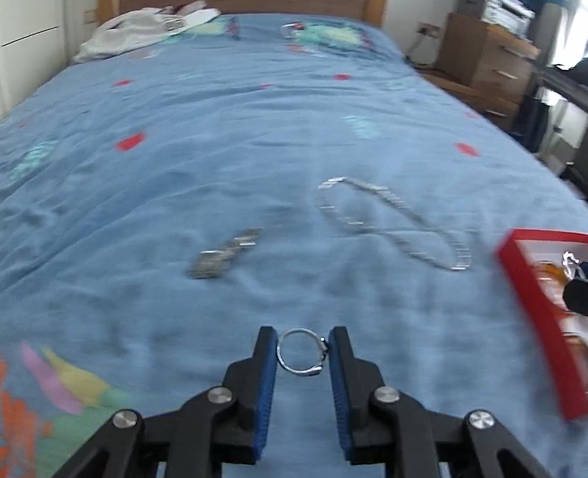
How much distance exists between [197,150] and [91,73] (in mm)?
738

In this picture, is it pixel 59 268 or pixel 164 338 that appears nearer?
pixel 164 338

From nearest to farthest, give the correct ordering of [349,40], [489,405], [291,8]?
1. [489,405]
2. [349,40]
3. [291,8]

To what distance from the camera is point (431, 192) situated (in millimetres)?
357

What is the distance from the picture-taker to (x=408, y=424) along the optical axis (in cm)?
6.0

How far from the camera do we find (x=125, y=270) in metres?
0.23

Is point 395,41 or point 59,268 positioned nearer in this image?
point 59,268

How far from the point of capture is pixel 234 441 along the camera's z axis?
2.40 inches

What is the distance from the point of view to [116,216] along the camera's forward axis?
270 mm

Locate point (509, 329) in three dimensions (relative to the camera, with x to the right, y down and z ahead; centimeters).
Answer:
(18.7, 7.6, 21.7)

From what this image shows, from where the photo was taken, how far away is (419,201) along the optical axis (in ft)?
1.10

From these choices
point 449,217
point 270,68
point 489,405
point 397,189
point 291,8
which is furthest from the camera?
point 291,8

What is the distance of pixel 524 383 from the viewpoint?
0.18m

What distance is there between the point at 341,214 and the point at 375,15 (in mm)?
1686

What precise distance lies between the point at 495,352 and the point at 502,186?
31.4cm

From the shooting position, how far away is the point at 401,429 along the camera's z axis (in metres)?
0.06

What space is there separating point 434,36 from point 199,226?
80.50 inches

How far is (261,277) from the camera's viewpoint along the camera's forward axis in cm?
24.2

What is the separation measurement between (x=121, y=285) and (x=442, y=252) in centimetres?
28.5

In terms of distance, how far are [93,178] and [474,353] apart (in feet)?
1.38

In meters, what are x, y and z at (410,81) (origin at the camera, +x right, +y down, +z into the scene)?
(0.353, -0.491, 0.839)

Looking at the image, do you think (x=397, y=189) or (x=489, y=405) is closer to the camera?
(x=489, y=405)

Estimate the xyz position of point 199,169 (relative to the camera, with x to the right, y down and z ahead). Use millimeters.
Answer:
(-105, -78, 331)
